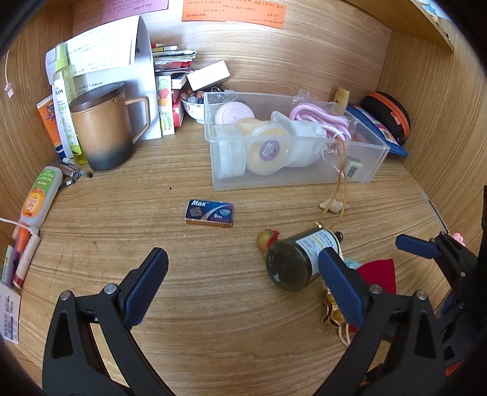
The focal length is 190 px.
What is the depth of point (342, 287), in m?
0.075
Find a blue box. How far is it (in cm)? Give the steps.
Location: (209, 213)
Endpoints: (186, 210), (232, 215)
Apparent size = √((232 − 186)² + (215 − 210)²) = 46 px
Real size ≈ 4.8 cm
Distance = focal length × real size / apparent size = 190 × 4.8 / 46 = 19.8 cm
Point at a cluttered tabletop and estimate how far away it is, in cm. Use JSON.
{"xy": [213, 268], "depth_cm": 15.6}
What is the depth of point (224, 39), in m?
0.277
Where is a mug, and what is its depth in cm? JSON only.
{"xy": [103, 128], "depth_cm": 18.0}
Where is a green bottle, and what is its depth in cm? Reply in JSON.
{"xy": [298, 259], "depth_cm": 11.7}
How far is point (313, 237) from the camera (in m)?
0.132
